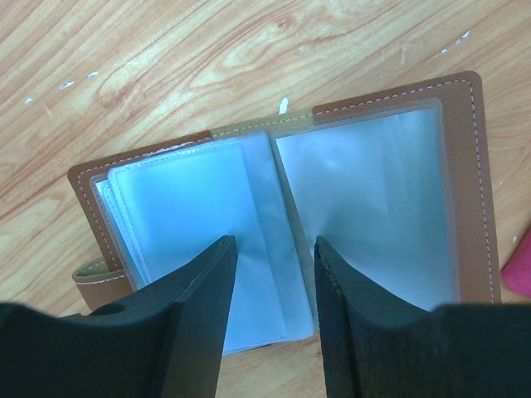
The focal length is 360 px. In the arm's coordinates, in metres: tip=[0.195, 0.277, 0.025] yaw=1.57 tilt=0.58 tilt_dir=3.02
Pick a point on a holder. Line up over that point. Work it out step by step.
Holder: pixel (377, 191)
Going straight down, the gripper lands at: (271, 243)
Gap right in the picture ≈ 0.043 m
Gap up in the picture ≈ 0.022 m
Picture right, in the arm's axes = (cos(yaw), sin(yaw)) = (cos(1.57), sin(1.57)) = (0.001, 1.000)
Picture up, in the arm's axes = (-sin(yaw), cos(yaw)) = (-1.000, 0.001)
Move = gap right · picture right + gap up · picture up = 0.043 · (0.001, 1.000) + 0.022 · (-1.000, 0.001) = (-0.022, 0.043) m
Goal = tip + move = (0.195, 0.277) + (-0.022, 0.043) = (0.173, 0.320) m
Length of the move = √((-0.022)² + 0.043²) = 0.048 m
Lined up to begin with (within 0.02 m)? 0.048 ≥ 0.02, so no
